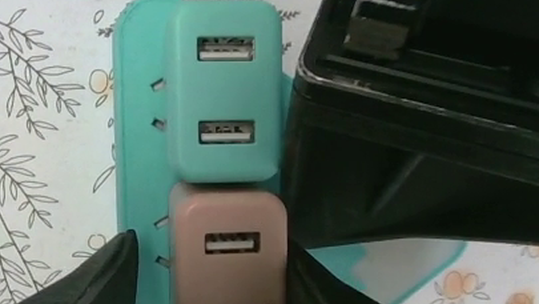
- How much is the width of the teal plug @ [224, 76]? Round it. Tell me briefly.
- roughly 1 inch
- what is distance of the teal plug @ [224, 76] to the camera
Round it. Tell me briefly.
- Around 5 inches.
